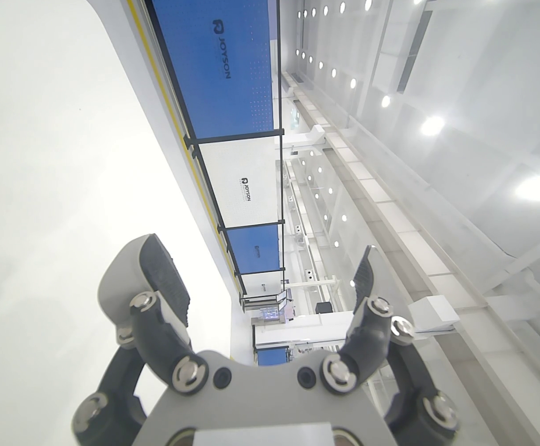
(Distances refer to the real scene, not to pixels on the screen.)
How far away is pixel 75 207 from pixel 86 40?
0.231 meters

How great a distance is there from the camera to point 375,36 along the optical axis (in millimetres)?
5431

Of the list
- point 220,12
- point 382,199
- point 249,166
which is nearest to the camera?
point 220,12

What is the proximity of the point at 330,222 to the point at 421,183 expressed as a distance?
9.638 ft

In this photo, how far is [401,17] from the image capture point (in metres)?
4.667

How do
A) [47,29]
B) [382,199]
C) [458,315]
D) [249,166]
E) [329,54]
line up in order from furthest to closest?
[329,54] > [382,199] > [458,315] > [249,166] > [47,29]

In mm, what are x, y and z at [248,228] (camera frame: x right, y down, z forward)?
(-340, 97, 3051)

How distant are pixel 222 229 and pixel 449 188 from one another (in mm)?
4230

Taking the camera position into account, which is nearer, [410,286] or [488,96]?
[488,96]

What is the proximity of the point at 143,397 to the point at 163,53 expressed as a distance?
2.384 meters

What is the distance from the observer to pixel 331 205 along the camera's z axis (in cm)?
692.4

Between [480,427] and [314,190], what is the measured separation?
708.5 centimetres

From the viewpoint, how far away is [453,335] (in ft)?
11.051

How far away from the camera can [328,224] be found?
7.198m

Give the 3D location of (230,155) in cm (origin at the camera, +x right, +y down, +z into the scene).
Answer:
(-46.5, -79.5, 238.9)

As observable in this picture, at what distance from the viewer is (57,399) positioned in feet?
0.538

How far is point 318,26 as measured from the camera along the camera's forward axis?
804.7cm

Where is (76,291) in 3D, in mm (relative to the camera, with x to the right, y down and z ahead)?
(-212, 74, 205)

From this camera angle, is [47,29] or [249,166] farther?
[249,166]

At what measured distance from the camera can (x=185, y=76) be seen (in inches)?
74.13

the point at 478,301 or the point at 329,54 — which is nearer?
the point at 478,301

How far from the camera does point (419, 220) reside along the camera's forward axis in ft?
14.421

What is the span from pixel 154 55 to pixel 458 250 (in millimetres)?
5165
